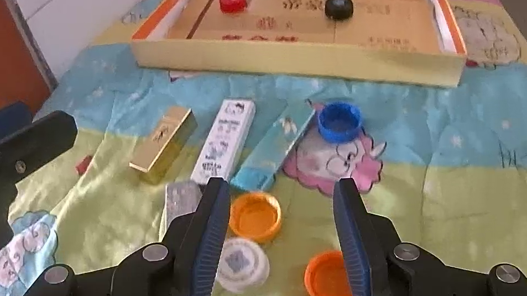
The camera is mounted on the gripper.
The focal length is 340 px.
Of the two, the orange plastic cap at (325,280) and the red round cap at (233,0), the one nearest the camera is the orange plastic cap.
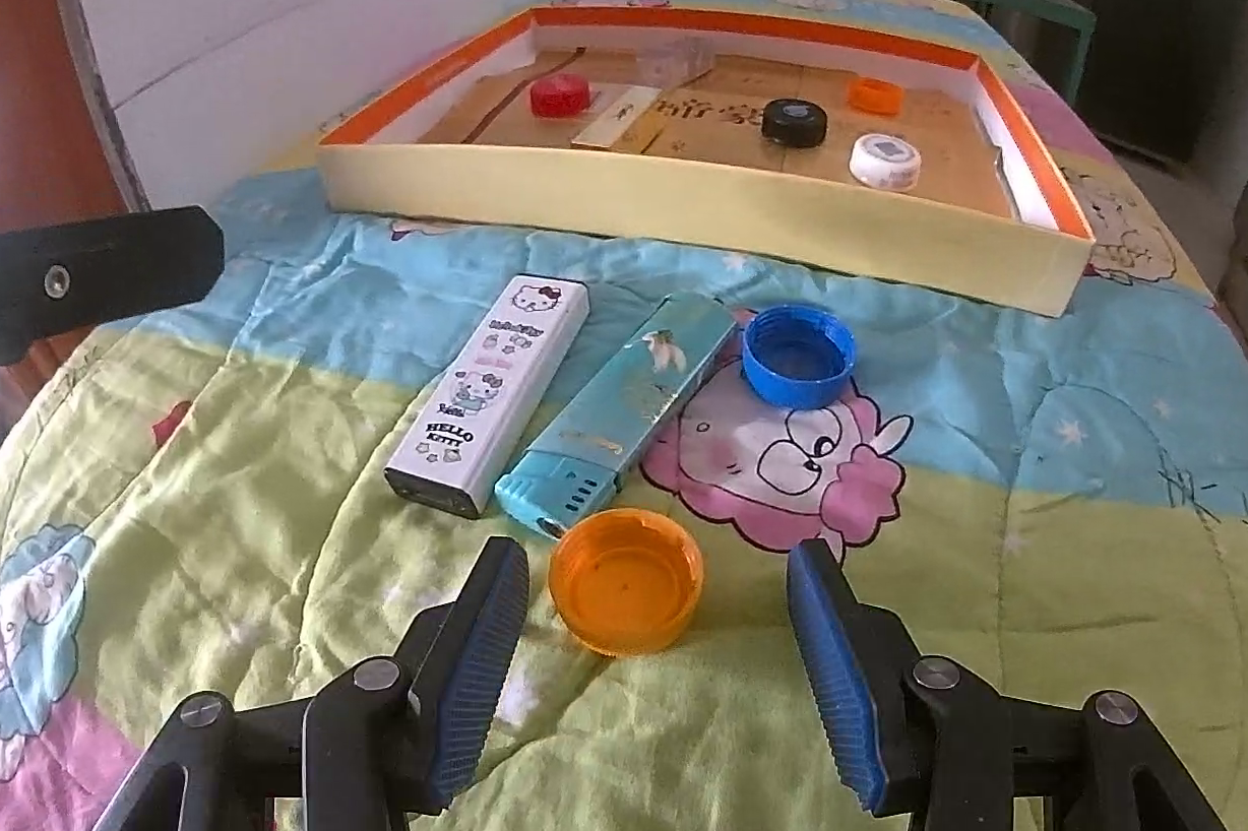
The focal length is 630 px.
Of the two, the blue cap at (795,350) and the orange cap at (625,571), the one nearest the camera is the orange cap.
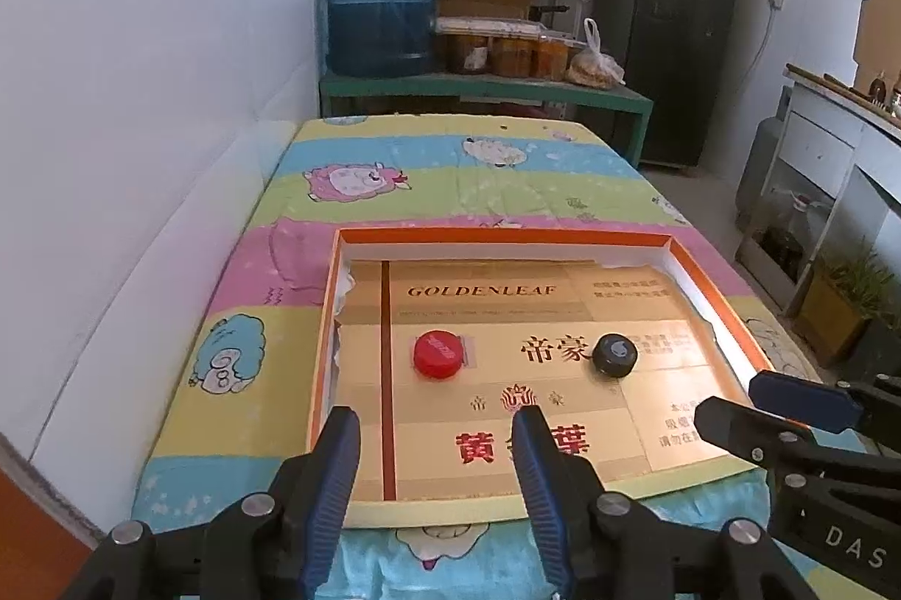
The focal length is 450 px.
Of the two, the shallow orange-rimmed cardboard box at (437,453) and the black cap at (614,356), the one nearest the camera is the shallow orange-rimmed cardboard box.
